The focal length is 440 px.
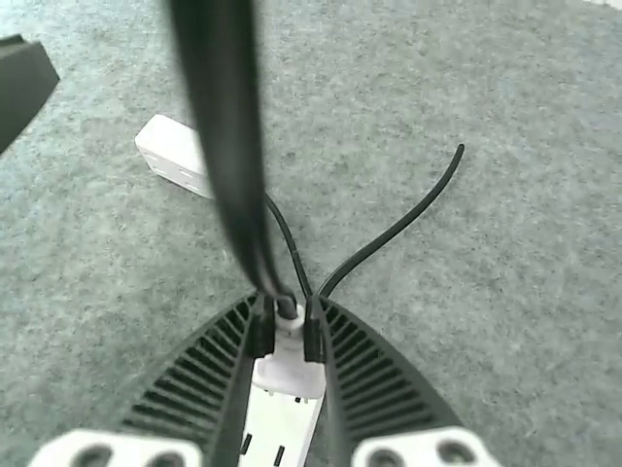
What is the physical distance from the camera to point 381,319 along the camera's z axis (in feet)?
0.641

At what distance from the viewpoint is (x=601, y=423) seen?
0.170 metres

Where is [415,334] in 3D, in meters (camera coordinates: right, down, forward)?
(0.041, 0.044, 0.191)

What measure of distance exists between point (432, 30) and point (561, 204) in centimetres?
15.6

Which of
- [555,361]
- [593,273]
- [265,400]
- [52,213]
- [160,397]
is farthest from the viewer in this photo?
[52,213]

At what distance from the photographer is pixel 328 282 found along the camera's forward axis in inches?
8.06

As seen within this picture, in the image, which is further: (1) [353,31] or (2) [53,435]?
(1) [353,31]

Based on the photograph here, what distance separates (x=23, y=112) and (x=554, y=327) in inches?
8.31

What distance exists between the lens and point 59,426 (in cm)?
17.7

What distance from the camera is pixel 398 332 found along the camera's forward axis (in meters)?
0.192

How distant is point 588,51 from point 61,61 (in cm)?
35.4

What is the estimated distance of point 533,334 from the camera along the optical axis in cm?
18.9

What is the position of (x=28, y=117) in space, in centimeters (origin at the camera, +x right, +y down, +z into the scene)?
(-8.5, -3.4, 12.7)

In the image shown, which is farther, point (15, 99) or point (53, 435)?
point (53, 435)

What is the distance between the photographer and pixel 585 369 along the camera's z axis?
7.11 inches

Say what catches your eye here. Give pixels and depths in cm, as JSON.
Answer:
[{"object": "white socket block", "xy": [283, 410], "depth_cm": 15.6}]

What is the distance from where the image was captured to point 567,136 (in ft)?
0.814

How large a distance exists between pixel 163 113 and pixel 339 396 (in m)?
0.232
